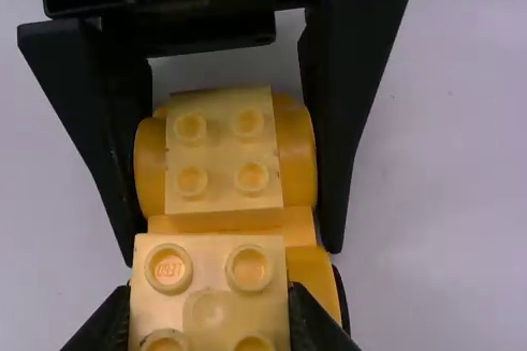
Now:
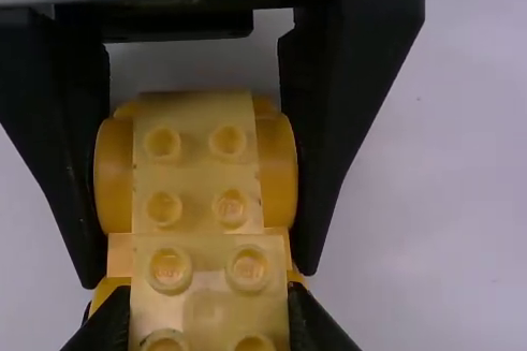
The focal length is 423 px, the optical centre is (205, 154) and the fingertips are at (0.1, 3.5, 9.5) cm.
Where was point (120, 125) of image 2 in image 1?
[158, 121]
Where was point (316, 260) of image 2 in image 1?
[340, 237]
